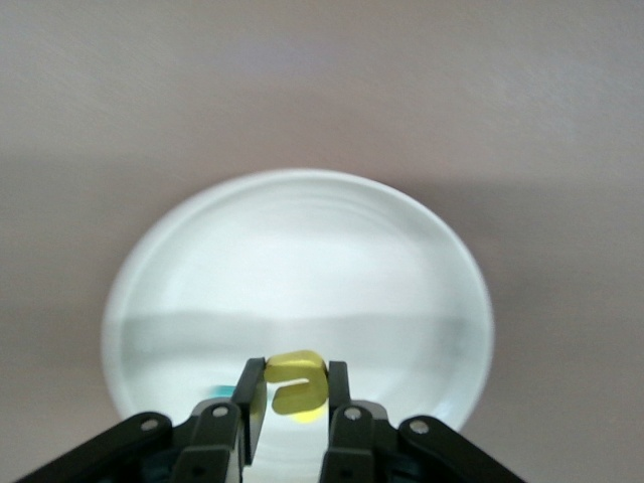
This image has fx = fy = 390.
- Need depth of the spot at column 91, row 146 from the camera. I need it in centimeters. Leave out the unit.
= 18.9
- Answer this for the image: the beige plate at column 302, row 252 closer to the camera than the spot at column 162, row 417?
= No.
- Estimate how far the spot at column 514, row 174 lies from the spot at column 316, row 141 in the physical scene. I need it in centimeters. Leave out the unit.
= 10.9
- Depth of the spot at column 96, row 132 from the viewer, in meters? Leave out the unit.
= 0.187
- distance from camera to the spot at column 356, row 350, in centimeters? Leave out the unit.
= 22.8
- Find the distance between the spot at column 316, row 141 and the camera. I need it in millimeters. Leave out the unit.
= 197
